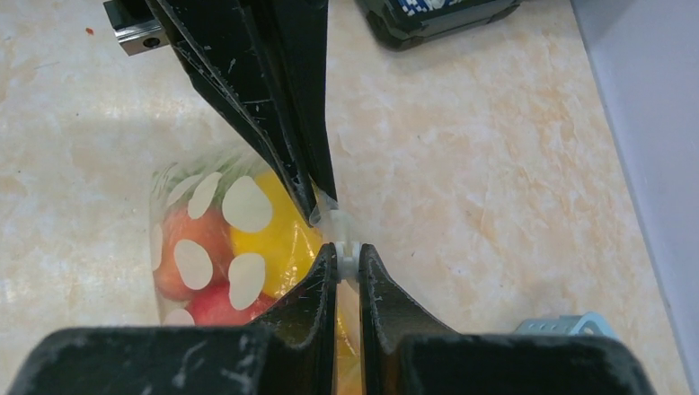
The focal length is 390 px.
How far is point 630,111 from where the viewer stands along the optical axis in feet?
1.742

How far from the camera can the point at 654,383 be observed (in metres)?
0.455

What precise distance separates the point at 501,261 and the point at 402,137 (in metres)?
0.177

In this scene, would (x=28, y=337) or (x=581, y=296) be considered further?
(x=581, y=296)

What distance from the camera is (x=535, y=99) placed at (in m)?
0.497

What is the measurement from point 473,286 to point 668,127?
0.348 metres

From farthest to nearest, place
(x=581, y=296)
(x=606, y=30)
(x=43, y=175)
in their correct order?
(x=606, y=30), (x=581, y=296), (x=43, y=175)

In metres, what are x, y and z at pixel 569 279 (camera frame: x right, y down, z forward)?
(0.262, 0.098, 0.449)

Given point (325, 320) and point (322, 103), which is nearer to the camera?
point (325, 320)

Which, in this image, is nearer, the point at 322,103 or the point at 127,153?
the point at 322,103

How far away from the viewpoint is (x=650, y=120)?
1.664 ft

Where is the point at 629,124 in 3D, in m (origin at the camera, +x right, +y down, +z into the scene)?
(0.397, -0.104, 0.532)

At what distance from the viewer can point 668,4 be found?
470 millimetres

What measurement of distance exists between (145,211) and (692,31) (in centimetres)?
63.2

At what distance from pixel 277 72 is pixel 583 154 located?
507mm

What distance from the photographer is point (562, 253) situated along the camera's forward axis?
1.492 feet

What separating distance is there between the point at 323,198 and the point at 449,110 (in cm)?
34.8

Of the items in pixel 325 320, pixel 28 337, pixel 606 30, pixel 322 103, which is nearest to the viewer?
pixel 325 320

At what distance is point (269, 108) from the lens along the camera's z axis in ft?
0.386

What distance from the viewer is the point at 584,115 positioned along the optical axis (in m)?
0.518

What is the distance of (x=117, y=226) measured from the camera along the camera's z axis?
12.77 inches

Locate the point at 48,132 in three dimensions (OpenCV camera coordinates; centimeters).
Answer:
(-24.8, -5.4, 32.5)

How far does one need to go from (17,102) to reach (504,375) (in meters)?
0.417
